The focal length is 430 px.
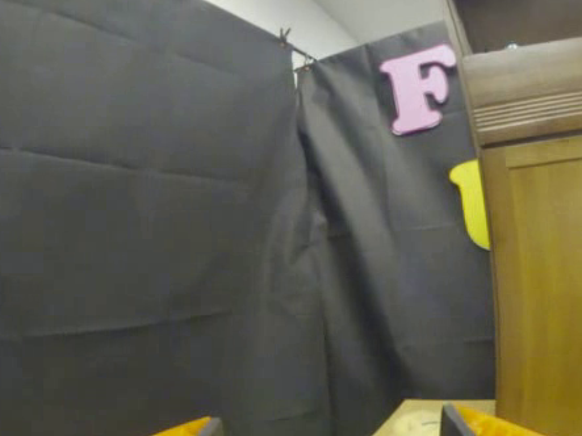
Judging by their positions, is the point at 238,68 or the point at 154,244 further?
the point at 238,68

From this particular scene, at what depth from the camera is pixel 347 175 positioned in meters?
1.505

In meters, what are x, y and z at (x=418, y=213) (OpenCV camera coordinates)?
(0.427, -0.016, 1.365)

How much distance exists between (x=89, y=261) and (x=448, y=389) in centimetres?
114.7

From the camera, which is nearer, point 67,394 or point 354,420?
point 67,394

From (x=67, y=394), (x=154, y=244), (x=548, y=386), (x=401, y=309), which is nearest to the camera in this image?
(x=548, y=386)

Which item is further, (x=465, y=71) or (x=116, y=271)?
(x=116, y=271)

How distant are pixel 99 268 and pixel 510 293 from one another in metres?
0.814

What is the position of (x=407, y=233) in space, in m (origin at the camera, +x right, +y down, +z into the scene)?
(0.392, 0.059, 1.371)

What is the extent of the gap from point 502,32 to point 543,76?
48.2cm

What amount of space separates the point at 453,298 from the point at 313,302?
1.524ft

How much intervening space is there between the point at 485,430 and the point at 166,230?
995 millimetres

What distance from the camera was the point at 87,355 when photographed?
793 mm

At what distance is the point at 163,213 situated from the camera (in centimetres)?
104.1

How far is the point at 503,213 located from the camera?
54.8 centimetres

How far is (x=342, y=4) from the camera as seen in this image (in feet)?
9.201

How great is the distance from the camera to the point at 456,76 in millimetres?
1342

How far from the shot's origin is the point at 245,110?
1.410 m

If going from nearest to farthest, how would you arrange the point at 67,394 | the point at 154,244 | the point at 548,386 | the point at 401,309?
the point at 548,386, the point at 67,394, the point at 154,244, the point at 401,309

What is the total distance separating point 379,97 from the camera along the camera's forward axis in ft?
4.954

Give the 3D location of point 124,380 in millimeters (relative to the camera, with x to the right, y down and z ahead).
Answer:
(-383, 419, 840)

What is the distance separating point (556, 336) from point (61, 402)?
0.928 m

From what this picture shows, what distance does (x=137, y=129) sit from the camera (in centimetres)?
102.6
